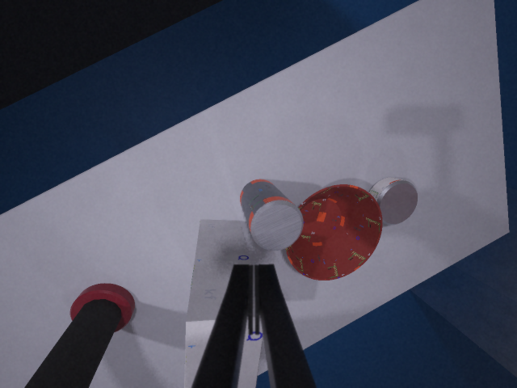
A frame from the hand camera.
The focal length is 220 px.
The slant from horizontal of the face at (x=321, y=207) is 0 deg.
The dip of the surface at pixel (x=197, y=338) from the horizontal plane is 0 deg.
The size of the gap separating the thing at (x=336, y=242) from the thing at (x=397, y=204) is 0.025 m.
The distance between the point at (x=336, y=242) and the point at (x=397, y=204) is 0.126 m.
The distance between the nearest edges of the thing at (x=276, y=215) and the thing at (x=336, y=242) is 0.008 m.
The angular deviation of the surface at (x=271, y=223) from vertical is 90 deg.
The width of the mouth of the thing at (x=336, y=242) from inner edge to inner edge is 0.164 m.
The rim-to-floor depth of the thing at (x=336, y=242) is 0.058 m.
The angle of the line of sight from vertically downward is 20 deg.
